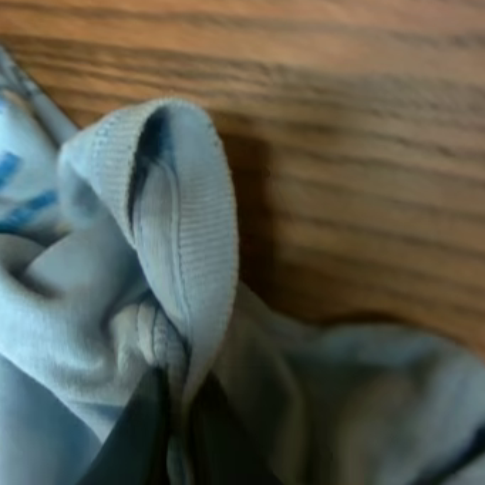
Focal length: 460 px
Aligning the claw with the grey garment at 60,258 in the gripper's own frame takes 0.029 m to the left and 0.016 m up.
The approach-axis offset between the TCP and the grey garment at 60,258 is 0.030 m.
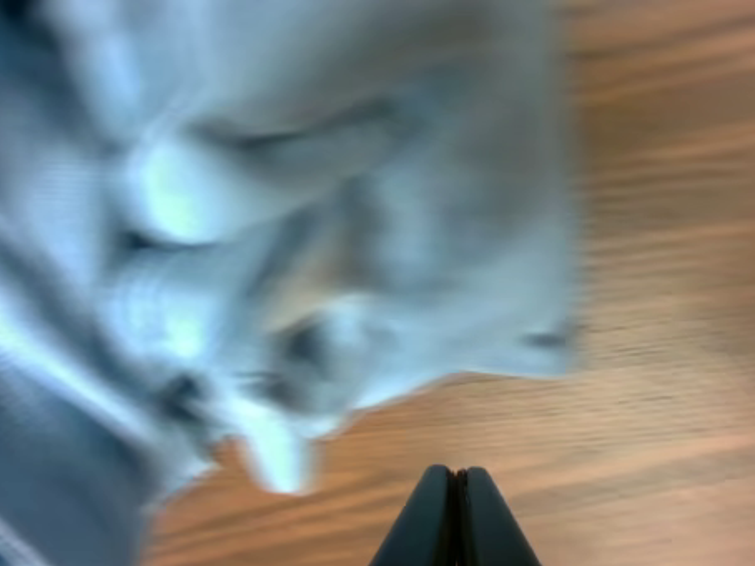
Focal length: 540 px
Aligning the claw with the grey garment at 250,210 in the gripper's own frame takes 0.052 m to the left and 0.034 m up.
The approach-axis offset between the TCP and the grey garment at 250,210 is 0.062 m.
